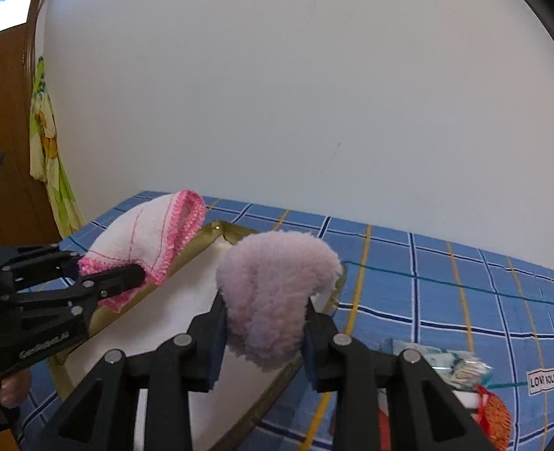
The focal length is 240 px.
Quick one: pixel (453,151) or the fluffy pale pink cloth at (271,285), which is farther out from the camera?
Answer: pixel (453,151)
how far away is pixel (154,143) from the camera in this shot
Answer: 472 millimetres
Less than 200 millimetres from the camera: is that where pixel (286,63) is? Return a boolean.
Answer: false
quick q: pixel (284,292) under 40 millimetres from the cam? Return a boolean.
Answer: false
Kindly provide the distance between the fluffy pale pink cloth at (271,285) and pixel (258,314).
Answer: 13 millimetres
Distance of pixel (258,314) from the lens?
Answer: 89 millimetres
